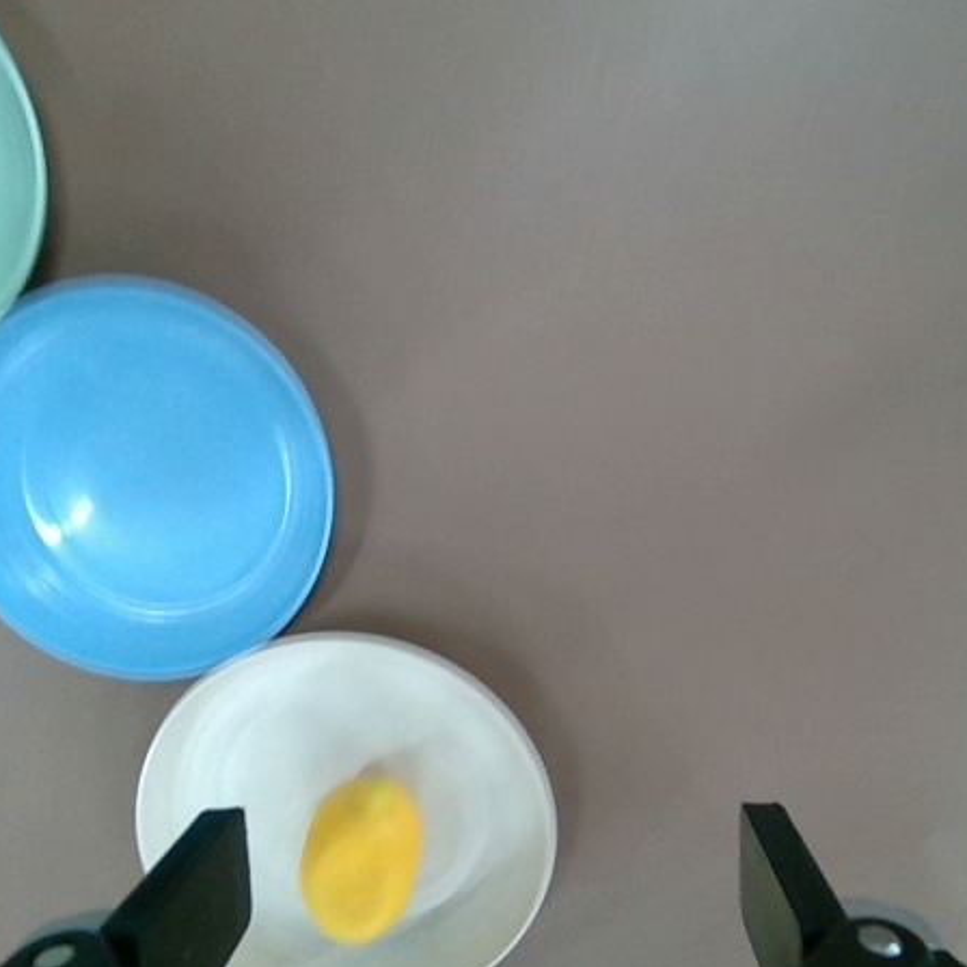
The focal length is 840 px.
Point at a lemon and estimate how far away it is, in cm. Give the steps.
Position in the image: (363, 860)
Opposite edges: (344, 943), (377, 775)
Apparent span = √((377 − 344)² + (943 − 775)²) = 171 px
Physical span ≈ 8.7 cm
Depth = focal length × physical span / apparent span = 840 × 8.7 / 171 = 42.7 cm
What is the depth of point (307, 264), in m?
0.409
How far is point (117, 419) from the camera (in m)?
0.415
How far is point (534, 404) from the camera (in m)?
0.425
